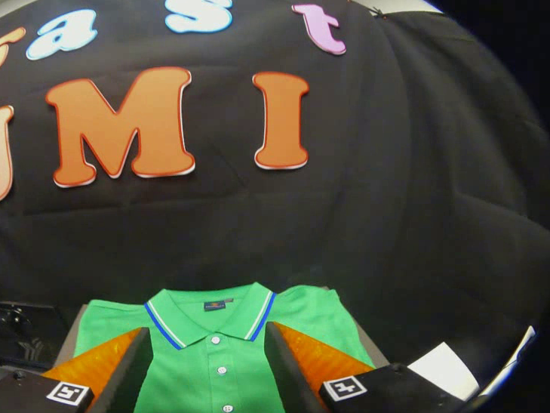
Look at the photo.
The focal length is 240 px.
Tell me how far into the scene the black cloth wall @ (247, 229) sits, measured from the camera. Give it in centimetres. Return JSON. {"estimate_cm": 70.5}
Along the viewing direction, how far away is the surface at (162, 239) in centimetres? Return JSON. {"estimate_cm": 60.4}
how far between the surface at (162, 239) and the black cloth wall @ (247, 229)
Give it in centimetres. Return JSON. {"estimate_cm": 24.5}
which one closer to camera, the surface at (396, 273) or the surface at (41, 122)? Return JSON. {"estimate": "surface at (41, 122)"}
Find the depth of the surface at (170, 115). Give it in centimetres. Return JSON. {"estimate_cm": 51.6}
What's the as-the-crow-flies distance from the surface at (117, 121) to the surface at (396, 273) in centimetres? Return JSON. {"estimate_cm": 123.8}
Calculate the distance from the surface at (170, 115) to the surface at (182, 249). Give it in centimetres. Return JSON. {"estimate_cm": 41.8}
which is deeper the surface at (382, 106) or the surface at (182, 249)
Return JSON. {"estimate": "surface at (382, 106)"}
